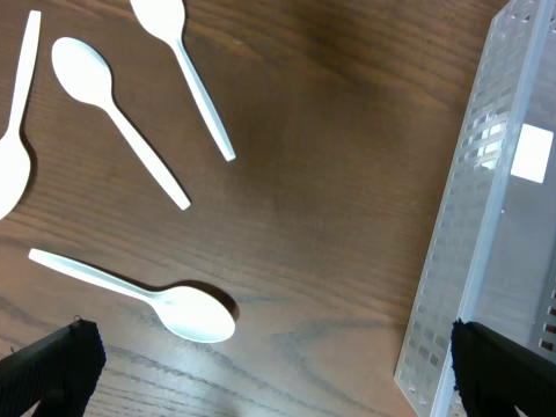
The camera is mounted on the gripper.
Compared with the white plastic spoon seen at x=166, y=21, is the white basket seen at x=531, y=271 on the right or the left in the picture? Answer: Right
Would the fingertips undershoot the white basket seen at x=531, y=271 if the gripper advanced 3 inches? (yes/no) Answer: Yes
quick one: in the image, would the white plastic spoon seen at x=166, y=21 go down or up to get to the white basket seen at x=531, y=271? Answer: Down
